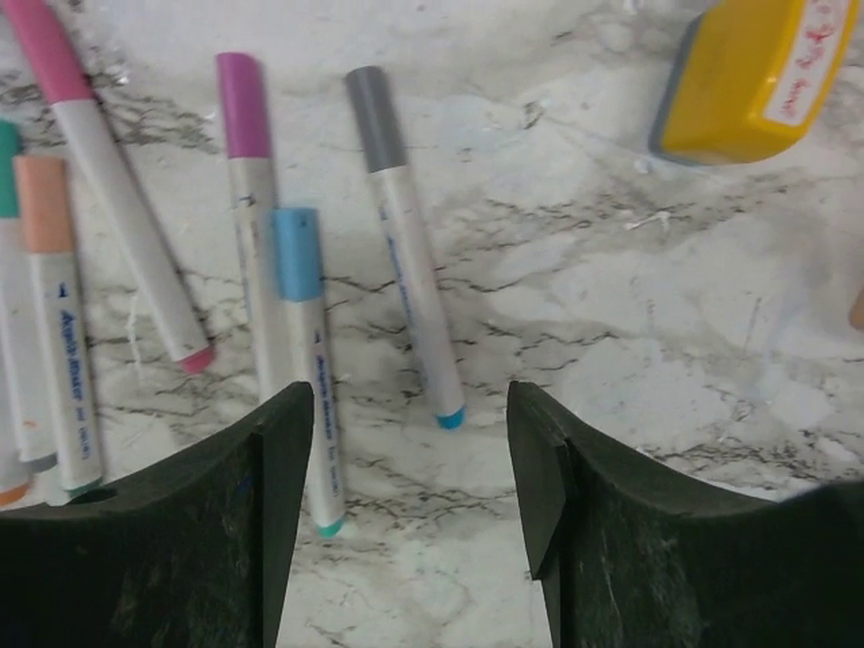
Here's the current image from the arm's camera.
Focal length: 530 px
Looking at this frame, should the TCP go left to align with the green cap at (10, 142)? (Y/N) Y
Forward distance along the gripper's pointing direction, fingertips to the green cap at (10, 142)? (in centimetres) around 7.2 cm
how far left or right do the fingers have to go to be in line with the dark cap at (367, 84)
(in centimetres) 1.3 cm to the left
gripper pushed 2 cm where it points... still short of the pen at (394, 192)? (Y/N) Y
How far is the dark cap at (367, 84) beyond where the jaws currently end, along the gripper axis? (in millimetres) around 81 mm
